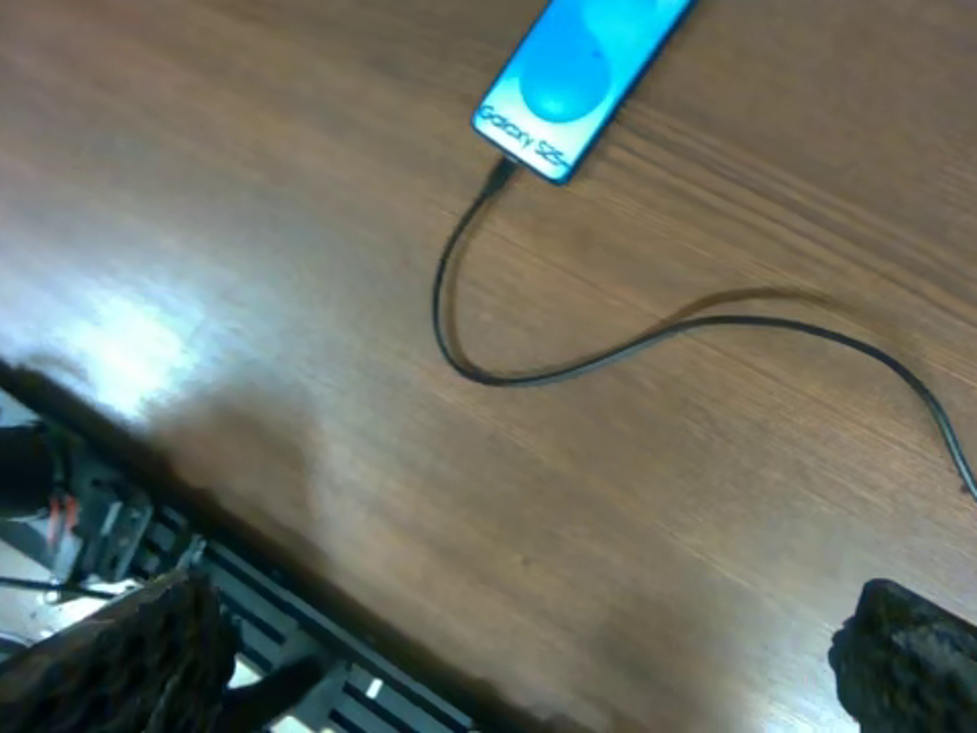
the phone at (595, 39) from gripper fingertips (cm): 37.9
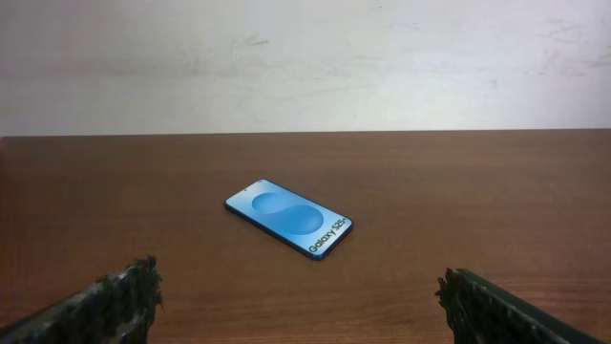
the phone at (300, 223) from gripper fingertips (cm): 28.1
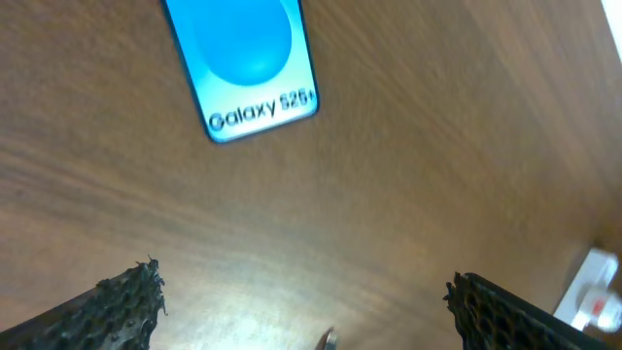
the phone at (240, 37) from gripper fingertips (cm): 14.6
